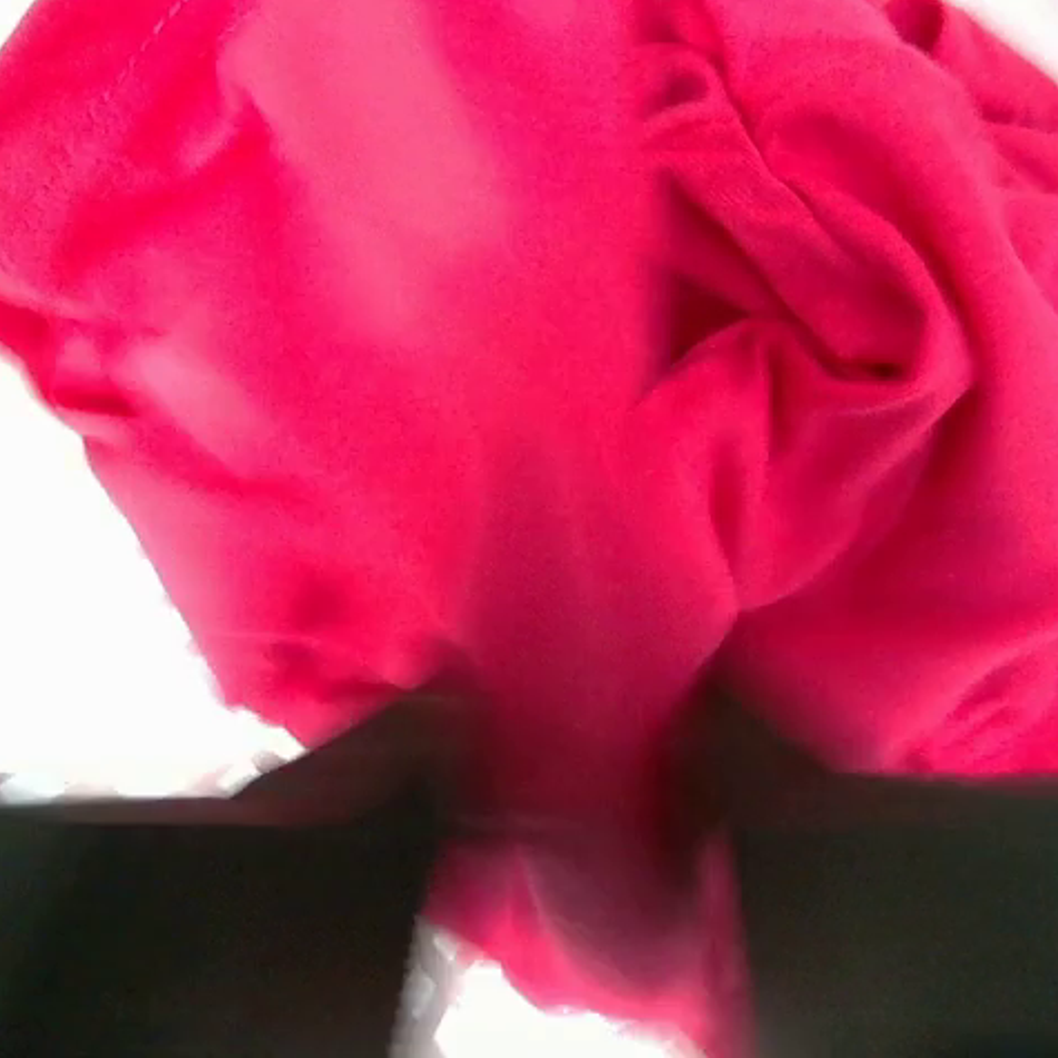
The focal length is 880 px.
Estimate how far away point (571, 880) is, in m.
0.119
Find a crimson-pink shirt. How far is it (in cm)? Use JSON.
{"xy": [820, 435], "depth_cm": 12.5}
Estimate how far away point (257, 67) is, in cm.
12.9
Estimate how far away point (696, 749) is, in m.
0.090
